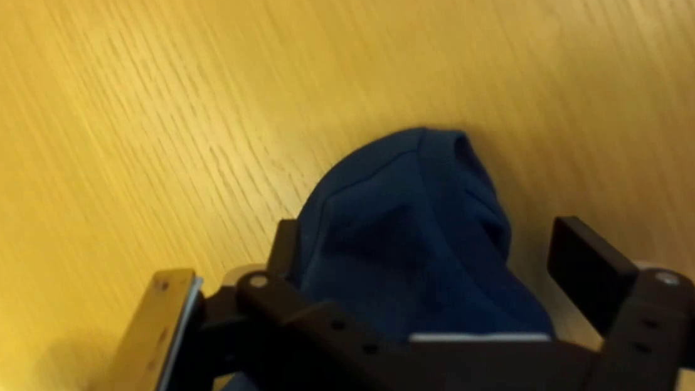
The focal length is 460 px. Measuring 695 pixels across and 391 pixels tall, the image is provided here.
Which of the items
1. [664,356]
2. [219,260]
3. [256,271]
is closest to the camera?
[664,356]

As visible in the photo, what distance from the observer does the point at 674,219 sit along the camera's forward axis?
171 mm

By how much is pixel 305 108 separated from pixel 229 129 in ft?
0.120

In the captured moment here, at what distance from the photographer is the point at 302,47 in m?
0.191

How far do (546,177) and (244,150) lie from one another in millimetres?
127

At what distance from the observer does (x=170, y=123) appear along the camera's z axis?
0.693 feet

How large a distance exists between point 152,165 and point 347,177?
10.2cm

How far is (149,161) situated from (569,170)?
184 mm

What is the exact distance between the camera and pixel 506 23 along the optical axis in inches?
6.76

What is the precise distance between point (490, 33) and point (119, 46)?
0.537 feet

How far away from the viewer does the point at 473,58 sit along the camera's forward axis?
0.579ft

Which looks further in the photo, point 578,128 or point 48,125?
point 48,125

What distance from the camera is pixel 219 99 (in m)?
0.204

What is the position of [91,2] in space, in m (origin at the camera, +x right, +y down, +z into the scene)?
(-0.118, -0.089, 0.210)

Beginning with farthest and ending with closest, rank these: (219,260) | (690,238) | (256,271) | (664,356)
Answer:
(219,260)
(690,238)
(256,271)
(664,356)

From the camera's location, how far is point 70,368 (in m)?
0.253

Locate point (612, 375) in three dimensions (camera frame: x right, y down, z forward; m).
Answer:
(0.042, 0.029, 0.074)

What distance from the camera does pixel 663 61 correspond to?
0.163m

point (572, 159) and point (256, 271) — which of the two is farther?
point (572, 159)

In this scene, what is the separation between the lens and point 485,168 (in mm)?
184

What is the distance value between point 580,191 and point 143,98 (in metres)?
0.192

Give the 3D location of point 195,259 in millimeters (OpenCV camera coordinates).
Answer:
(-73, 31, 221)

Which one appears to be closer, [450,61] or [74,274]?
[450,61]
